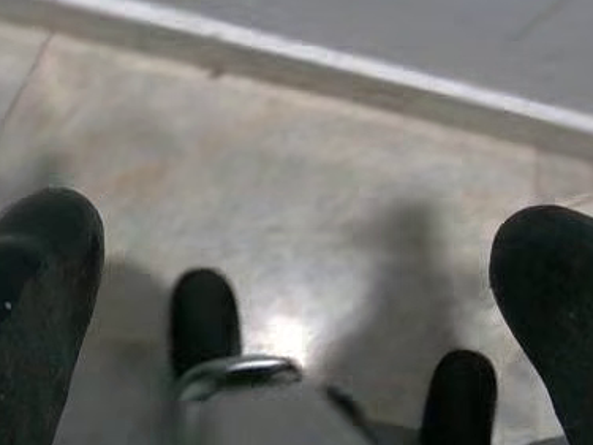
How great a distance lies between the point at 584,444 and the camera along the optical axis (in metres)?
0.085

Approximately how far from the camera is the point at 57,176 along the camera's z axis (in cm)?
60.1

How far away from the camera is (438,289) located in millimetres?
673

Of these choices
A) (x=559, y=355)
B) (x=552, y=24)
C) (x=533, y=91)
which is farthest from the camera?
(x=533, y=91)

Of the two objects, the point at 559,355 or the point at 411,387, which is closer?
the point at 559,355

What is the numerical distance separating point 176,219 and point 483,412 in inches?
14.02

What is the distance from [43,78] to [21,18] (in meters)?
0.059

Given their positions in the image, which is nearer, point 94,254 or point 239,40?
point 94,254

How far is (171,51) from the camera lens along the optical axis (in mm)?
605

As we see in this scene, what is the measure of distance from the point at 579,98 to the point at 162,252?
41.3cm

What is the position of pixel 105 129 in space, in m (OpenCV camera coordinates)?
(-0.186, -0.091, 0.611)

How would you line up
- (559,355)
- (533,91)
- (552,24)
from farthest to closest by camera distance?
(533,91), (552,24), (559,355)

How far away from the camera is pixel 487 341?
681mm

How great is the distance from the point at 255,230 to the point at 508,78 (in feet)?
0.897

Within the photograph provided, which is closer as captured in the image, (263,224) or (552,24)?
(552,24)

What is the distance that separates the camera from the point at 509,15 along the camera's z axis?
0.457 meters

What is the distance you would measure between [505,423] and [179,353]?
33.8 cm

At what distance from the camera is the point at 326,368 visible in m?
0.647

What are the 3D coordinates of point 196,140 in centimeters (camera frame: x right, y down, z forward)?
(-9.8, -8.2, 62.8)

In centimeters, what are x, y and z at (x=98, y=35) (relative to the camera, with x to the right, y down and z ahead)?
(-18.9, -17.8, 59.2)

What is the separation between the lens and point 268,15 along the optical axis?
519 mm

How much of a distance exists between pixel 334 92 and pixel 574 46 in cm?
23.1

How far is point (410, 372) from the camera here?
0.663 meters
